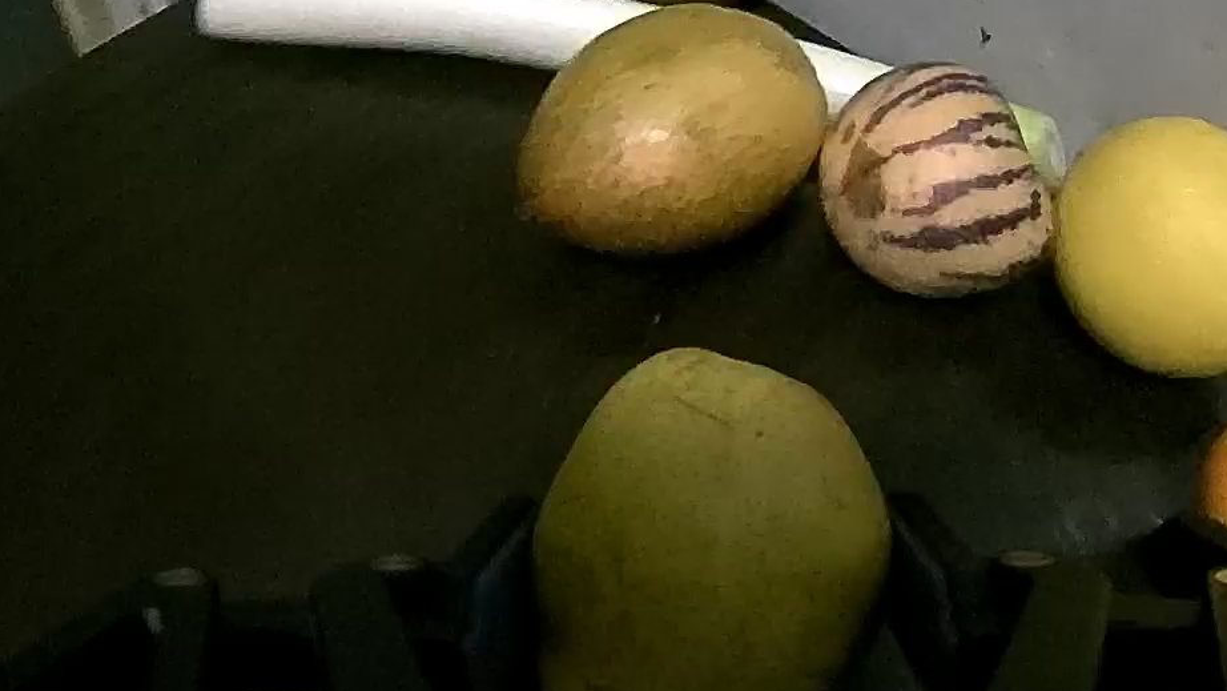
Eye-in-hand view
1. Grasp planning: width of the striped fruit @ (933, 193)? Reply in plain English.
The width across the striped fruit @ (933, 193) works out to 4.4 cm.
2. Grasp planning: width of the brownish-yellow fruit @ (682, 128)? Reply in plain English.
The width across the brownish-yellow fruit @ (682, 128) works out to 6.2 cm.
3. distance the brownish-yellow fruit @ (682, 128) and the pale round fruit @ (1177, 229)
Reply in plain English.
In the real scene, the brownish-yellow fruit @ (682, 128) and the pale round fruit @ (1177, 229) are separated by 10.0 cm, point to point.
